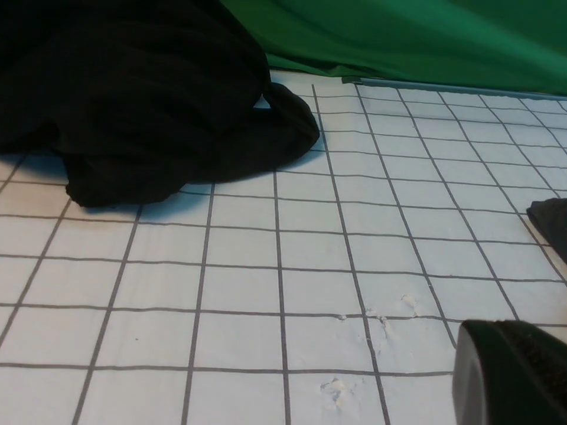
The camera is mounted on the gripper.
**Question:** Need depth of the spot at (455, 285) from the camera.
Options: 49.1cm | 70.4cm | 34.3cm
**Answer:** 34.3cm

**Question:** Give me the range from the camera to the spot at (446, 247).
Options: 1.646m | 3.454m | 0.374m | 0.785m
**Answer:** 0.374m

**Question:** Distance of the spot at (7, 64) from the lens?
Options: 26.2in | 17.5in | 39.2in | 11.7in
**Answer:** 17.5in

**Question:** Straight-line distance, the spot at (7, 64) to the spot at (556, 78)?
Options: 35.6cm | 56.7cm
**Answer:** 56.7cm

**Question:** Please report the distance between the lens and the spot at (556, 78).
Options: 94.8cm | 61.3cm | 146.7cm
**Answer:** 61.3cm

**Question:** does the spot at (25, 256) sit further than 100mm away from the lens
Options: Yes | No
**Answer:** Yes

